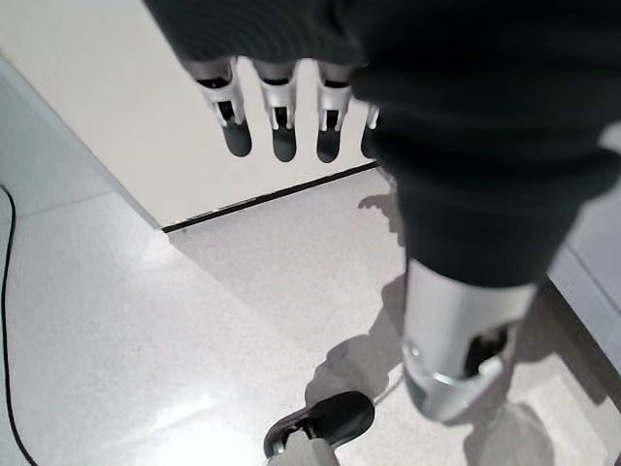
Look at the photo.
From where this photo was taken, how far away is the surface at (x=320, y=401)?
52.0 cm

What depth does the camera see the surface at (x=371, y=262) at?
63.0 cm

need distance the surface at (x=118, y=97) to the surface at (x=320, y=401)
55.1 cm

Tell me how far into the scene the surface at (x=118, y=97) sits, measured from the camera.
40.1 cm

So how far away from us is the surface at (x=132, y=89) in this picture?
39.8 cm

